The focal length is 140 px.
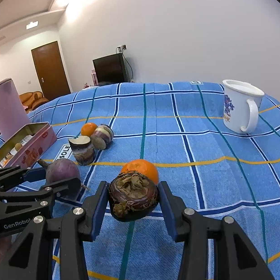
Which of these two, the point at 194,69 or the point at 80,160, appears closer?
the point at 80,160

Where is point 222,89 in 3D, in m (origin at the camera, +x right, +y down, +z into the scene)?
(0.236, -0.147, 0.325)

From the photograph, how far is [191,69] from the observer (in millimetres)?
1132

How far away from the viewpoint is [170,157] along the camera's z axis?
207 mm

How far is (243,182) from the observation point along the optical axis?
0.456 ft

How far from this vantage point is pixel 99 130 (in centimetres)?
24.0

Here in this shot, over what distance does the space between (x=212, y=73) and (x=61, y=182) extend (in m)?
1.30

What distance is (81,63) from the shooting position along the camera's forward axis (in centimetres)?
260.4

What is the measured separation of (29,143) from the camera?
22.4cm

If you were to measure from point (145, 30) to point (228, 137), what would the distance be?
5.178 ft

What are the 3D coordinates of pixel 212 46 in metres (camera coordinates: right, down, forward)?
(0.622, -0.796, 0.852)

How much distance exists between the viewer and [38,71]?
9.552 feet

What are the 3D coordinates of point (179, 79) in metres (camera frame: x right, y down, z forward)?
(0.406, -0.623, 1.290)

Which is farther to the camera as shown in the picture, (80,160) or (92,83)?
(92,83)

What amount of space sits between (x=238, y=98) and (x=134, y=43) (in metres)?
1.67

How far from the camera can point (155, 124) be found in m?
0.29

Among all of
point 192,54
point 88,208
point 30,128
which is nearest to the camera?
point 88,208

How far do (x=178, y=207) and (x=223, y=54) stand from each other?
1255mm

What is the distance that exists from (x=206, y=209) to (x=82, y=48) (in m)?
3.19

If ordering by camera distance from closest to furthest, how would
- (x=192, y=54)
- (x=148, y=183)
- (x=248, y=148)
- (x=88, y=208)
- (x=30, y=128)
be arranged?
(x=88, y=208) < (x=148, y=183) < (x=248, y=148) < (x=30, y=128) < (x=192, y=54)

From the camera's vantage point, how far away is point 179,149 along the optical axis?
220 millimetres

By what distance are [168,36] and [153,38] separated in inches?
7.97

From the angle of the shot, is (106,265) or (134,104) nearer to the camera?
(106,265)
